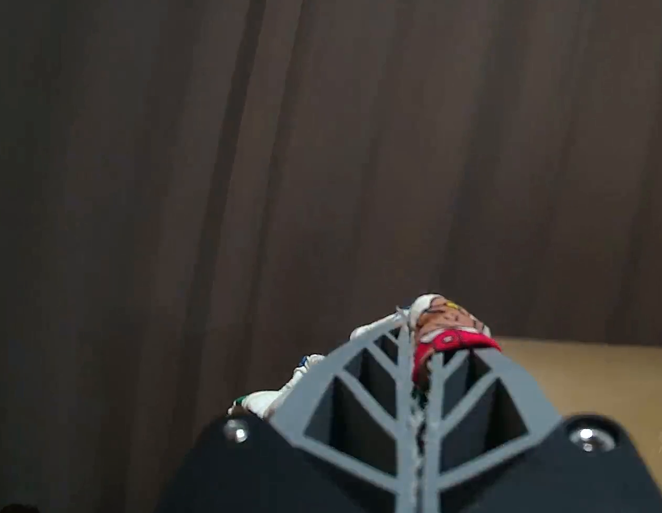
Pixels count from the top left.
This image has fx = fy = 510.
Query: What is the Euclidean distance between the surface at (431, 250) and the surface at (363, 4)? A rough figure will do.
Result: 0.50 m
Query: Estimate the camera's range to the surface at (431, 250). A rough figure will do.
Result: 1.04 m
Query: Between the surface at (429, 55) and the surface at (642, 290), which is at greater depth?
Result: the surface at (642, 290)
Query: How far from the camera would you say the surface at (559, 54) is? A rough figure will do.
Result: 1.00 m
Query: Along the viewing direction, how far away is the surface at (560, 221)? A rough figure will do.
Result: 1.09 m
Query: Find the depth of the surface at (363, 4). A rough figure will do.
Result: 0.91 m
